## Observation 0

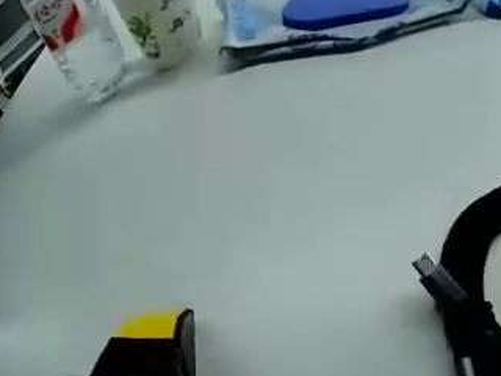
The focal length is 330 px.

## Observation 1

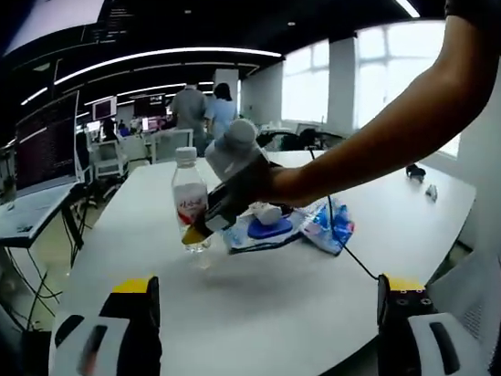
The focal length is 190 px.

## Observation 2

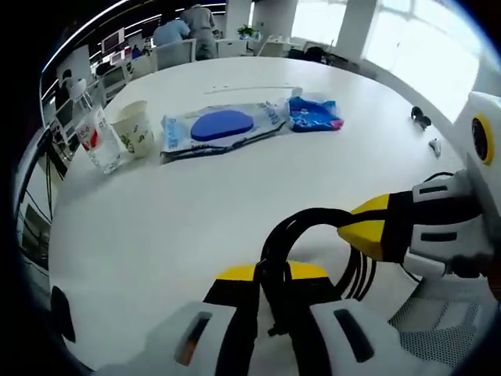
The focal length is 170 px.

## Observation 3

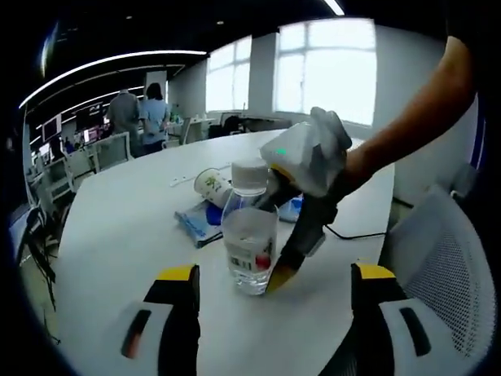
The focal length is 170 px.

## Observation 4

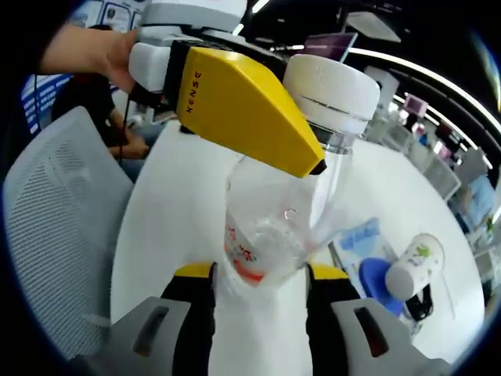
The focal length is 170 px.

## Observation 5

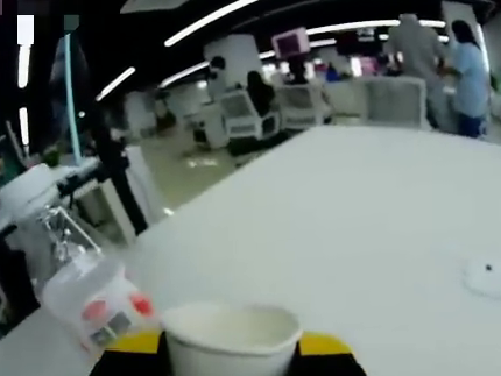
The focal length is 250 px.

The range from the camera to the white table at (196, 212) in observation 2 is 7.1 in.
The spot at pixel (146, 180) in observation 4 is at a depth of 8.7 in.
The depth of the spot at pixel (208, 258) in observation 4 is 6.3 in.
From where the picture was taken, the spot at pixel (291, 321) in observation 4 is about 4.9 in away.
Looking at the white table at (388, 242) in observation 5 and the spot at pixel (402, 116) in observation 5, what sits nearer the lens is the white table at (388, 242) in observation 5.
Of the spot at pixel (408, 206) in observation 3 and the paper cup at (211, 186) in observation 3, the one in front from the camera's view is the paper cup at (211, 186) in observation 3.
